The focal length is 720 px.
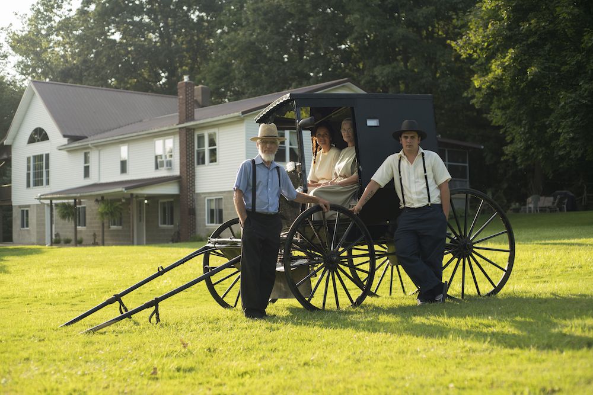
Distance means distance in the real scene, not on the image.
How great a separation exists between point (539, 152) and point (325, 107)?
791 inches

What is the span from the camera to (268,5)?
4125 cm

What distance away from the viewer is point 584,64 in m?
24.3

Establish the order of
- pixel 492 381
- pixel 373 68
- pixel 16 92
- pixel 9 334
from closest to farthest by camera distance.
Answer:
pixel 492 381, pixel 9 334, pixel 373 68, pixel 16 92

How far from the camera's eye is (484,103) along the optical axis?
2928cm

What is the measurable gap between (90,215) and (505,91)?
76.1ft

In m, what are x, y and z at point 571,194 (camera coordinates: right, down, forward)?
(15.47, -0.17, 40.50)

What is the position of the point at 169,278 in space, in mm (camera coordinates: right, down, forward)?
(-2563, 1645, 14602)

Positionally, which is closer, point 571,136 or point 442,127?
point 571,136

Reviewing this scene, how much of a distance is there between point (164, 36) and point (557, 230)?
4042 cm

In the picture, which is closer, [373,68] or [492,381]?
[492,381]

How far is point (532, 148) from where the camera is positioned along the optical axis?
28.8 meters

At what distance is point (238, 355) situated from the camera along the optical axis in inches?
238

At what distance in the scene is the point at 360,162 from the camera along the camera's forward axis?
8.80 meters

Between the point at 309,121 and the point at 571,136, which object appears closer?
the point at 309,121

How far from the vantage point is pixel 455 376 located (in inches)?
194

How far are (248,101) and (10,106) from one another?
26790 mm

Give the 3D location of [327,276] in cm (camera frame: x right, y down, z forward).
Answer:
(36, 92, 833)

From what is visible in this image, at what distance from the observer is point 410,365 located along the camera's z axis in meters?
5.35

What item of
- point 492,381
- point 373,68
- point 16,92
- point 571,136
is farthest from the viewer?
point 16,92

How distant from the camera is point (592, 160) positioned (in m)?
28.5

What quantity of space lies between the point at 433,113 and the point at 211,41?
153ft

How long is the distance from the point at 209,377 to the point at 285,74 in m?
37.0
